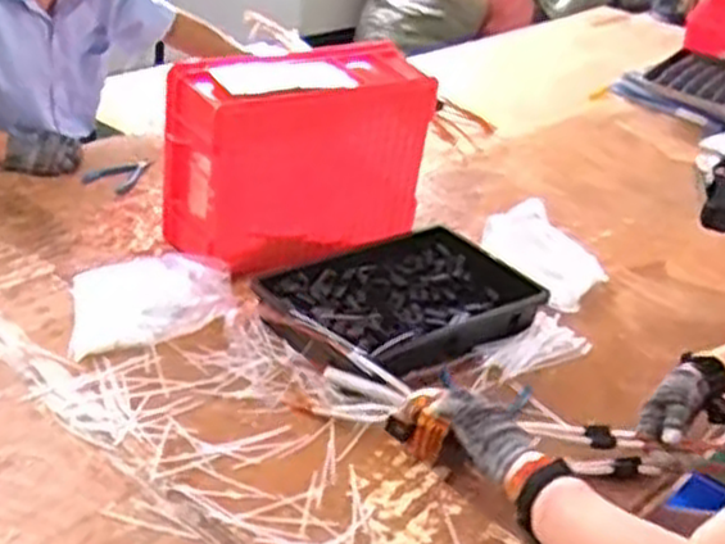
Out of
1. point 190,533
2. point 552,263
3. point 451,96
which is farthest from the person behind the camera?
point 451,96

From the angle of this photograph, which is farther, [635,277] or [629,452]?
[635,277]

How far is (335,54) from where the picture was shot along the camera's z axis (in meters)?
1.481

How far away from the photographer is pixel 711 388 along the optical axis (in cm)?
118.7

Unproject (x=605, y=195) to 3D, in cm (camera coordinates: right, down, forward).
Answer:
(45.1, -14.2, 181.0)

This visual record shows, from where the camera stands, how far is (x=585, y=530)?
2.960 ft

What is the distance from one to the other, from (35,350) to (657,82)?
5.377 feet

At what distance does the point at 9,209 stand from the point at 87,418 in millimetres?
548

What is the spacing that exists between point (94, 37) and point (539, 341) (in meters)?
1.026

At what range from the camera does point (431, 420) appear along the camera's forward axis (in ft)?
3.621

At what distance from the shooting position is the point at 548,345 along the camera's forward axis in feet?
4.466

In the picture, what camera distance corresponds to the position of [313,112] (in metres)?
1.391

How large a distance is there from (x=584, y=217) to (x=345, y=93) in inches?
21.63

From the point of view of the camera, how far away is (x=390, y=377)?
1.205m

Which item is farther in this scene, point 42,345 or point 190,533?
point 42,345

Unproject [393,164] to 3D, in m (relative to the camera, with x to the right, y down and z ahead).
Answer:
(0.048, -0.168, 1.510)

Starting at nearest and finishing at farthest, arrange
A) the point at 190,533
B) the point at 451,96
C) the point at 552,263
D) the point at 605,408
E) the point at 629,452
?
the point at 190,533 → the point at 629,452 → the point at 605,408 → the point at 552,263 → the point at 451,96

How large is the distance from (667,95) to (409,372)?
1.333 metres

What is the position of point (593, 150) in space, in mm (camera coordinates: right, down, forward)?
(473, -249, 1994)

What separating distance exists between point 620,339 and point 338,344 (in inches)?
17.97

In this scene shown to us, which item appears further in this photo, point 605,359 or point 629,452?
point 605,359

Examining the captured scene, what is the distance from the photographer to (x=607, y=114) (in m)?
2.190

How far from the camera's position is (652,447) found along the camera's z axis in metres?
1.143
